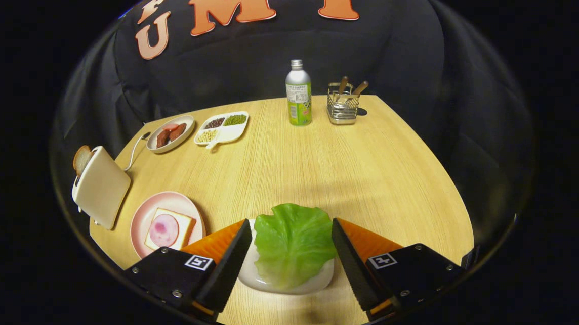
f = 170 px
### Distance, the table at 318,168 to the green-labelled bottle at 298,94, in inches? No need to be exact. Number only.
8

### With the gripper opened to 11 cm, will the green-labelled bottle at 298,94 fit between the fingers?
yep

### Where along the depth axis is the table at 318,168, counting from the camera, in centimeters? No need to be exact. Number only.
32

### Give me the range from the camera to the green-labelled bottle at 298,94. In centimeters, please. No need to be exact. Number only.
37

